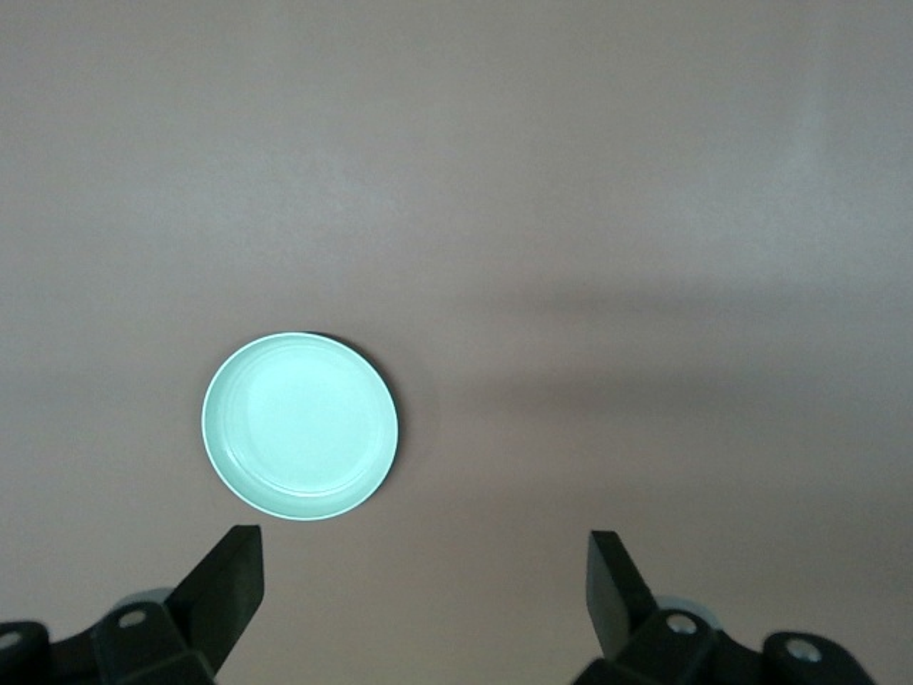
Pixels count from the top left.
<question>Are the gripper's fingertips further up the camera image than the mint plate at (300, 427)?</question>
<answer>no</answer>
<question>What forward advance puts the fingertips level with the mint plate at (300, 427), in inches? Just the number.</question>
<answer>16.3</answer>
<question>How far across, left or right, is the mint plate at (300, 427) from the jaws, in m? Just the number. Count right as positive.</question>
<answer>-0.160</answer>
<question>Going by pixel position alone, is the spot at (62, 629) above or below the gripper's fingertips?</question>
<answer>below</answer>
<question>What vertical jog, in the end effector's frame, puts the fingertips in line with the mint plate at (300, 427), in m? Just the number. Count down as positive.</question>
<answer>0.057</answer>
